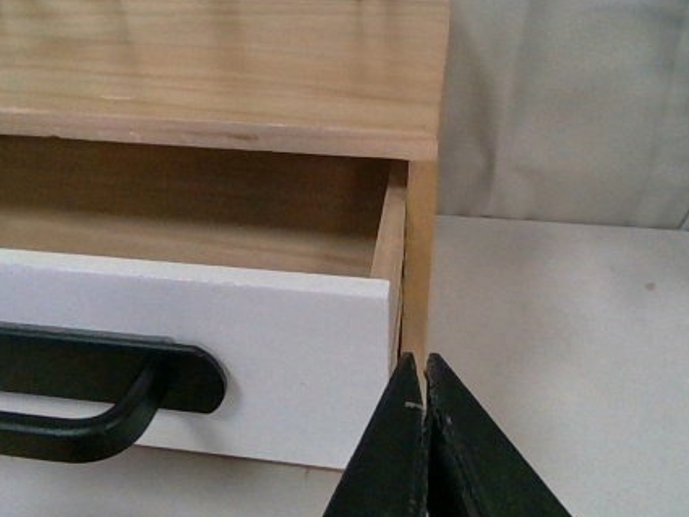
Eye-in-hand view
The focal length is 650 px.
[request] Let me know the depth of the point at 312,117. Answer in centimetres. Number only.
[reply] 26.9
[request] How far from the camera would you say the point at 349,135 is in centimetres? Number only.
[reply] 25.9
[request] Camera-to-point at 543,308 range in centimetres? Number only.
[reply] 50.3
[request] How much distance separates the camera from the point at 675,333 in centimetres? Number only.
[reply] 47.7
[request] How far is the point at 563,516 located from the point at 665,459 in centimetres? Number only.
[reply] 37.0
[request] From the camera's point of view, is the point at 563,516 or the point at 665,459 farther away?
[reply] point at 665,459
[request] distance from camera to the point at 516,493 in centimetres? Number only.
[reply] 7.0
